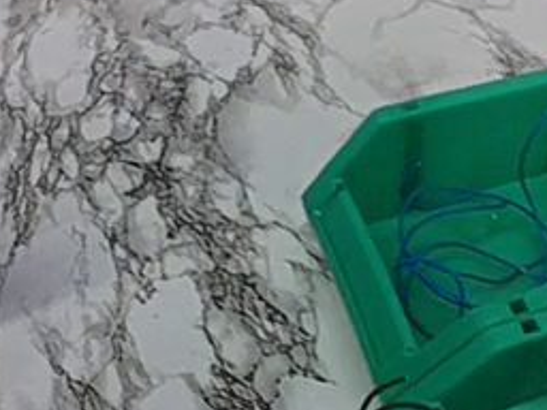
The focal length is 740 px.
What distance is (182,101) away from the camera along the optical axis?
18.42 inches

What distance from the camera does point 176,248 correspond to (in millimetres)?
401

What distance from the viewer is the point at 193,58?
49.1 centimetres

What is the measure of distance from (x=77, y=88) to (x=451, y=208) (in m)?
0.26

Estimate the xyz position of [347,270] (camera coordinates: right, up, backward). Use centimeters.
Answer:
(3.4, -3.0, -34.2)

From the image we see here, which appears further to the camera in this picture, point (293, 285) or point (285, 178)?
point (285, 178)

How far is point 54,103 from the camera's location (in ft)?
1.58

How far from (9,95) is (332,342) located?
0.964 feet

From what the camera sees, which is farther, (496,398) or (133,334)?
(133,334)

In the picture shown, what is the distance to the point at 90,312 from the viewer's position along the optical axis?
38.3 cm

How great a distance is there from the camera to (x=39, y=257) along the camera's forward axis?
40.9 cm

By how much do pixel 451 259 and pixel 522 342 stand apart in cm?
11.5

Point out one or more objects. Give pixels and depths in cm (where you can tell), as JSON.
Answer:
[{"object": "marble table", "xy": [80, 116], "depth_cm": 47.1}, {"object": "blue cable", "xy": [507, 223]}]

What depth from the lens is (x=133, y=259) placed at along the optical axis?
399 millimetres

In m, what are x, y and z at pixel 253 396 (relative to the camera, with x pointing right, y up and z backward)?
(-0.010, -0.091, -0.345)

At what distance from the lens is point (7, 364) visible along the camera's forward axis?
0.37 m

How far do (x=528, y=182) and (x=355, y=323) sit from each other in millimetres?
144

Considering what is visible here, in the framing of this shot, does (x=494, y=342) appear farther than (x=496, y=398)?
No
